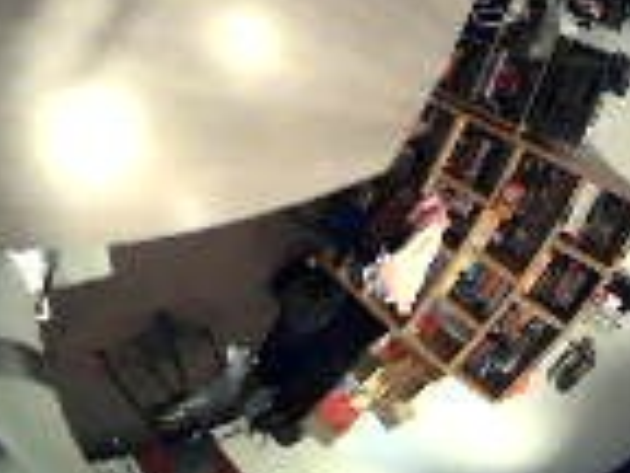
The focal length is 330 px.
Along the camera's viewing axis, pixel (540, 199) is 1.7 m out.
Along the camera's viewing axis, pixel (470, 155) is 1.9 m out.
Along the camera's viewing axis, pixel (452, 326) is 2.4 m out.
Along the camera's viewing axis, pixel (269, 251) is 2.1 m out.
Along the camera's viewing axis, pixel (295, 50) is 0.3 m out.
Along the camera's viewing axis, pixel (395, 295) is 1.5 m out.
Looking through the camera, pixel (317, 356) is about 2.6 m away.
